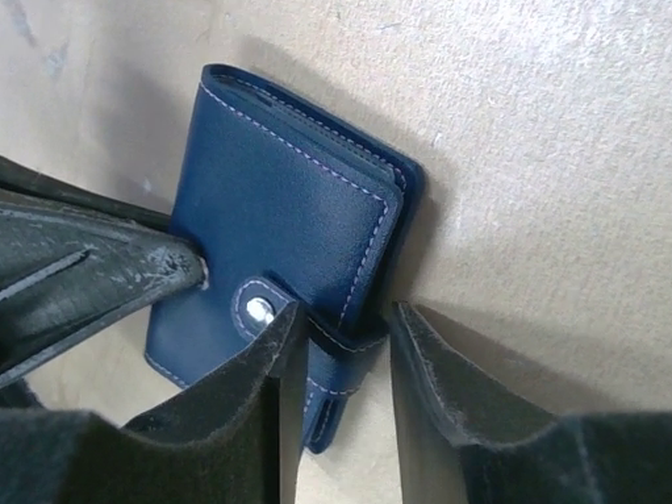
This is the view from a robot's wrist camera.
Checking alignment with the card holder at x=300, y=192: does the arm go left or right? I'm going with left.
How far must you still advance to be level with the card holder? I'd say 20 millimetres.
